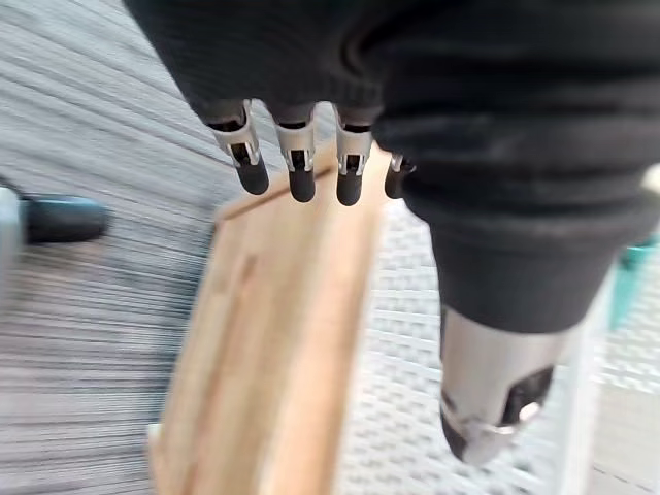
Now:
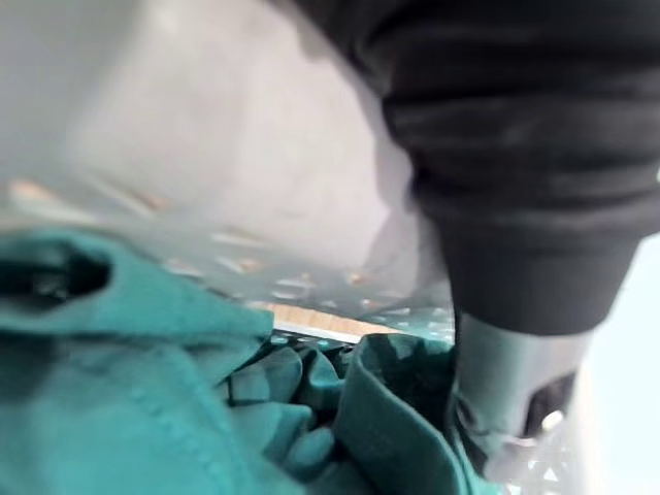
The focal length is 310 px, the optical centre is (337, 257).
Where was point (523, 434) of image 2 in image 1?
on the gripper
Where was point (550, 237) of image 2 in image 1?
moved
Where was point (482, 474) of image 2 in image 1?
on the gripper
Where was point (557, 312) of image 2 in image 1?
on the gripper
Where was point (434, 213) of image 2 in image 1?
on the gripper
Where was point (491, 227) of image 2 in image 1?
on the gripper
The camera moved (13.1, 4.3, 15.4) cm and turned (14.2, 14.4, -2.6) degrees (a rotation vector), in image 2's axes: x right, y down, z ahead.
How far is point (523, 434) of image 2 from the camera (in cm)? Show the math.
In image 1: it moves with the camera, so can't triangulate
Depth by eye ≈ 8.1 cm
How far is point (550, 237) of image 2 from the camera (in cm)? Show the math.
In image 1: it moved, so can't triangulate
Depth by eye ≈ 7.7 cm
